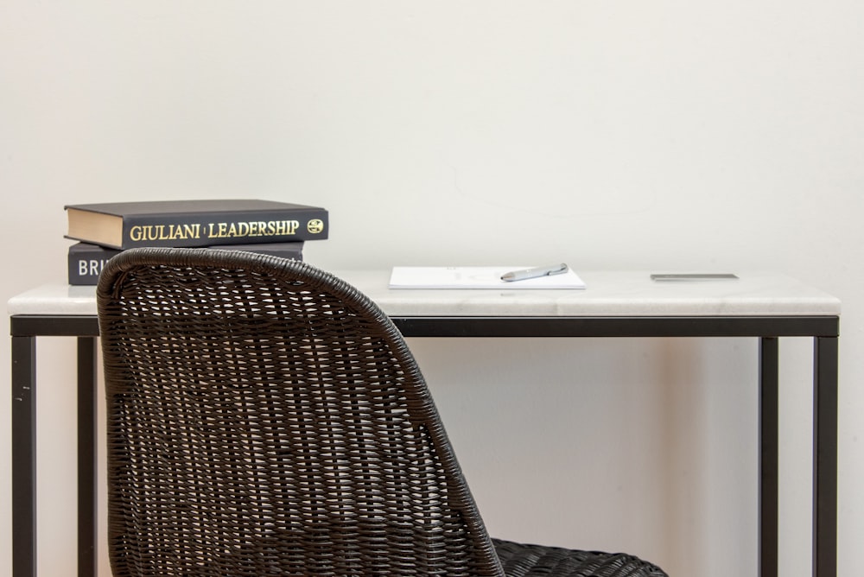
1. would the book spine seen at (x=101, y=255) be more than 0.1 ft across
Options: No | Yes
Yes
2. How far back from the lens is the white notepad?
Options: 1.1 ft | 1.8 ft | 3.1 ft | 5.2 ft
5.2 ft
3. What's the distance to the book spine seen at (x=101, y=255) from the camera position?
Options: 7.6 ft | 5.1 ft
5.1 ft
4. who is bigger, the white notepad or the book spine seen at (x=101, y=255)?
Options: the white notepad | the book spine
the book spine
